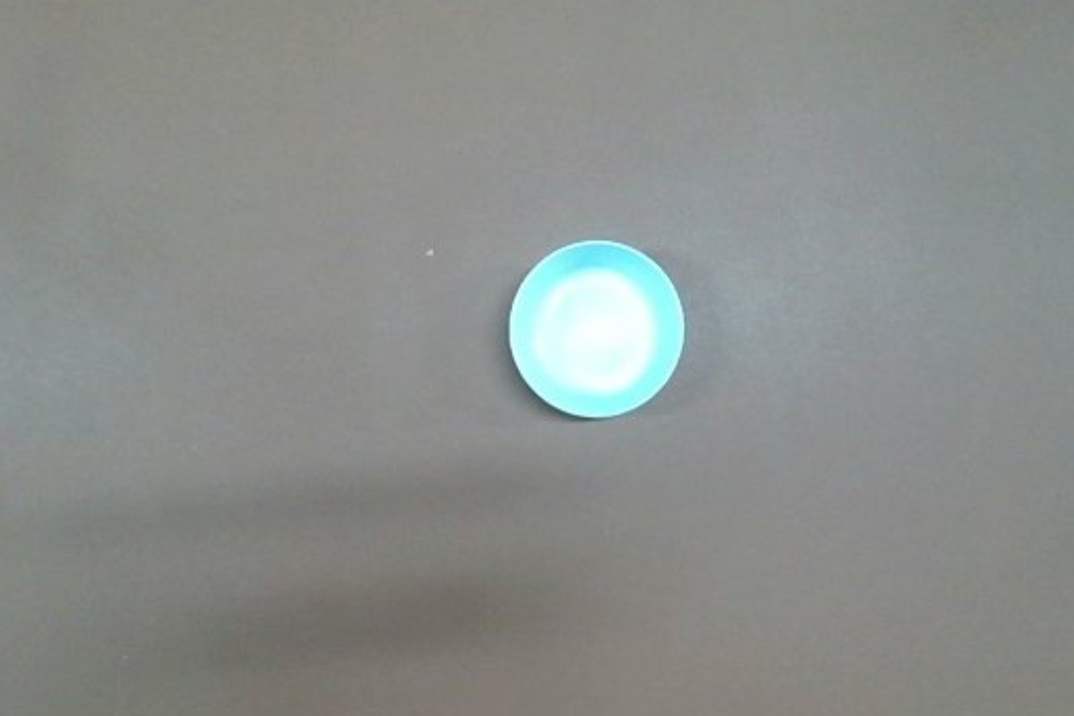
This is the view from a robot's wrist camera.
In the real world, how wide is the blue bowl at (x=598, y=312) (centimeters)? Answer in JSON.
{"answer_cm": 12.3}
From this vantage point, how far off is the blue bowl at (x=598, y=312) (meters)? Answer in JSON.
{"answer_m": 0.587}
